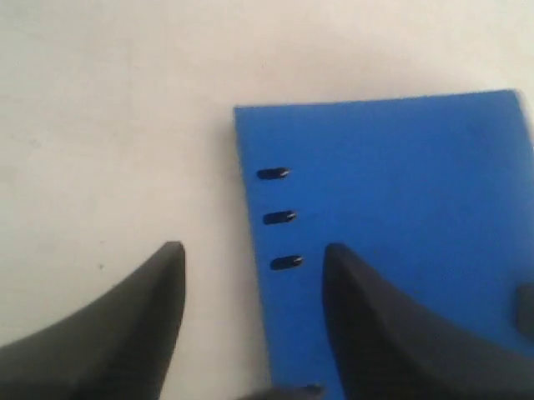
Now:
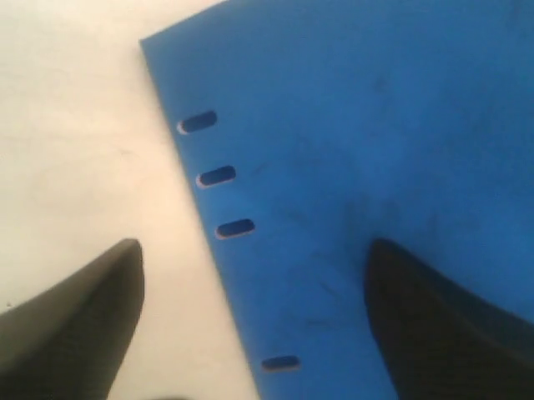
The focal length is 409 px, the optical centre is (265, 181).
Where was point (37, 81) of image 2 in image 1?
[167, 122]
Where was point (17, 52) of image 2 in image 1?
[157, 100]
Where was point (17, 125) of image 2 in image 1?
[149, 150]
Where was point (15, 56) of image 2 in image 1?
[155, 103]
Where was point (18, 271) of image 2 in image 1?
[132, 257]
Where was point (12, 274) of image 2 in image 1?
[128, 259]
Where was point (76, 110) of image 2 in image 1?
[188, 146]
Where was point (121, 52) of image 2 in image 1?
[223, 111]
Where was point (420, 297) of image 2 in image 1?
on the gripper
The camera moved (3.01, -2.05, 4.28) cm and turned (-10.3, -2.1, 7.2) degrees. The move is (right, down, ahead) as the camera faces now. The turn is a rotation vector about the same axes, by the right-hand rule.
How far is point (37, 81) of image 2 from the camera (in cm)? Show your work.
Same point in image 1: (167, 122)
Lens distortion: small
With the camera's turn undone = (167, 122) rotated by (10.3, 2.1, -7.2) degrees = (168, 58)
Disparity in x = 168 − 37 = 131 px
Pixels from centre = 168 − 265 = -97 px
Depth = (focal length × move right − pixels from centre × move ahead) ÷ disparity = (409 × 3.01 − (-97) × 4.28) ÷ 131 = (1231.09 − (-415.16)) ÷ 131 = 1646.25 ÷ 131 = 12.6 cm
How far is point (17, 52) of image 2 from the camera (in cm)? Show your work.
Same point in image 1: (157, 100)
Lens distortion: small
With the camera's turn undone = (157, 100) rotated by (10.3, 2.1, -7.2) degrees = (153, 36)
Disparity in x = 153 − 17 = 136 px
Pixels from centre = 153 − 265 = -112 px
Depth = (focal length × move right − pixels from centre × move ahead) ÷ disparity = (409 × 3.01 − (-112) × 4.28) ÷ 136 = (1231.09 − (-479.36)) ÷ 136 = 1710.45 ÷ 136 = 12.6 cm
